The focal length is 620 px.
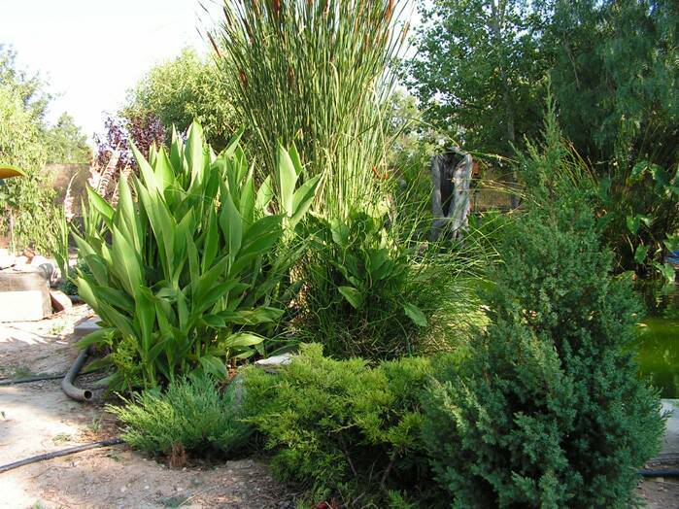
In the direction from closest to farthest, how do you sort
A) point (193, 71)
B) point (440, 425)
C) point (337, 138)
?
point (440, 425) → point (337, 138) → point (193, 71)

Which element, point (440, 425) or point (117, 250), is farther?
point (117, 250)

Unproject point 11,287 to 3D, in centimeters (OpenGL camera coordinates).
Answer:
(-356, -35, -672)

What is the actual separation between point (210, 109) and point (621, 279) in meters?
15.9

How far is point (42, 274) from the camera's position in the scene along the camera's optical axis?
7.01 m

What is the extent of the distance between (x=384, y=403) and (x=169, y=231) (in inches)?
56.6

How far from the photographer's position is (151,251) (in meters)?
3.30

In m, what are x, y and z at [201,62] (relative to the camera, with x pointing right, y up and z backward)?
(-4.06, 5.65, -18.25)

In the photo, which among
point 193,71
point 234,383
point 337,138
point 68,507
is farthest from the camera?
point 193,71

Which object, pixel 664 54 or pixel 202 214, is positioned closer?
pixel 202 214

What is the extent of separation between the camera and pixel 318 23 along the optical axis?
12.1 feet

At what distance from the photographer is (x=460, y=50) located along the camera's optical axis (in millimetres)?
19875

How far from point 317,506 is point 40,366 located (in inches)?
125

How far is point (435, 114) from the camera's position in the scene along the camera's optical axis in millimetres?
20172

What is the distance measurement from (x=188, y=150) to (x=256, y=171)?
2.31 feet

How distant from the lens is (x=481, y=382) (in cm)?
177

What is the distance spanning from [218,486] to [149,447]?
1.56 feet

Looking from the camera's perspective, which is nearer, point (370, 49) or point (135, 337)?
point (135, 337)

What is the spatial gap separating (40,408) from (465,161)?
153 inches

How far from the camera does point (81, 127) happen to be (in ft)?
160

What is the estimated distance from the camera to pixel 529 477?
1.63m

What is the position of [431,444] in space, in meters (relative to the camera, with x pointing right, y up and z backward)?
(0.27, -0.56, -1.84)

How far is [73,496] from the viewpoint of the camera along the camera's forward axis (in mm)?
2326
